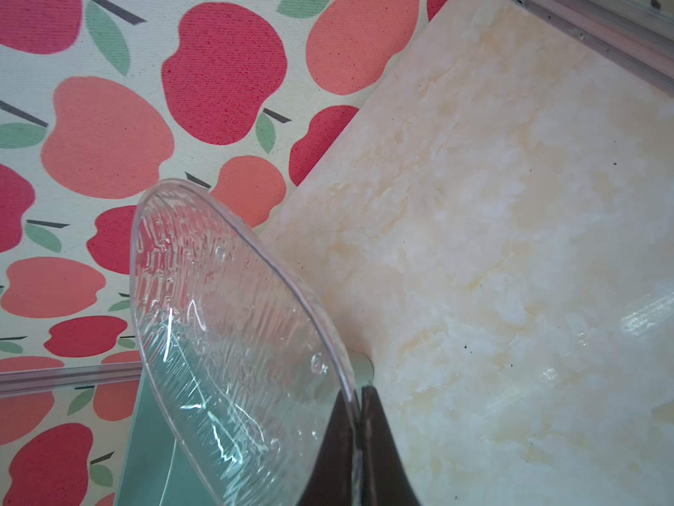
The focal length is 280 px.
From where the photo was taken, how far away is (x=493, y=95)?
12.29 inches

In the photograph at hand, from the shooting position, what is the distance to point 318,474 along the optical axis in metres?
0.065

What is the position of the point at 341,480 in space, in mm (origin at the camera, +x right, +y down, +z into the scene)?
(1, 46, 63)

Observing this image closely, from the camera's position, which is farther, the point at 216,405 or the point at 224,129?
the point at 224,129

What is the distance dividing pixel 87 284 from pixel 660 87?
0.881 m

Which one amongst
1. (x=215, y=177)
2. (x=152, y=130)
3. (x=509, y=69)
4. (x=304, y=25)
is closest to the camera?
(x=509, y=69)

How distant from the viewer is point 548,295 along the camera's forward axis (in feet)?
0.821

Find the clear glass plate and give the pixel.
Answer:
(217, 351)

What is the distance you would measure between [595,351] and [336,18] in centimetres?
45.8

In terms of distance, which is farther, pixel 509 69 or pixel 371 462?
pixel 509 69

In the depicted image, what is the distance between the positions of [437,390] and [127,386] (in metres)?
0.942

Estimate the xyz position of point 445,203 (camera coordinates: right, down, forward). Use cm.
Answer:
(13.4, -5.8, 33.5)

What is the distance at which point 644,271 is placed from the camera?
0.683ft

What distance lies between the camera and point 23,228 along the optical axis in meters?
0.476

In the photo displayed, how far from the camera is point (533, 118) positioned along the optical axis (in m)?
0.279

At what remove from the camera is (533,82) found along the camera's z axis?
28.5cm

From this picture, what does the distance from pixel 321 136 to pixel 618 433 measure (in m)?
0.504

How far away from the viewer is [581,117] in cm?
25.1
